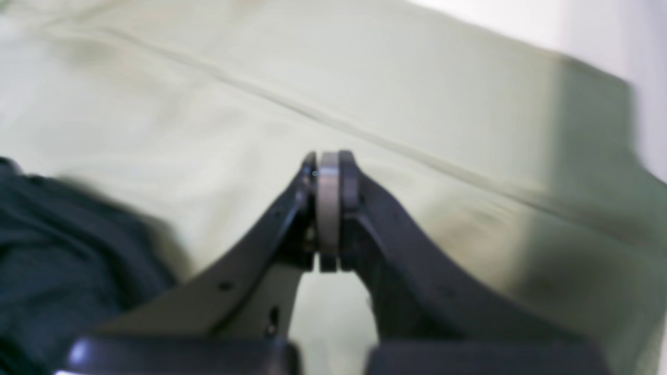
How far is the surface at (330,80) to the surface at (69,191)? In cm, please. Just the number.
24.7

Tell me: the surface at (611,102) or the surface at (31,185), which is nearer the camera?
surface at (31,185)

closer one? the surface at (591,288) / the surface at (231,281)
surface at (231,281)

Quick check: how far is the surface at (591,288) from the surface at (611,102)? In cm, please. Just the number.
20.8

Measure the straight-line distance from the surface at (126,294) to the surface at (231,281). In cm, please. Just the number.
20.7

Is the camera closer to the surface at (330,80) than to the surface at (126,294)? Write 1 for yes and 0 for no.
0

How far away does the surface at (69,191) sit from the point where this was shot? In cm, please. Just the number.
23.1

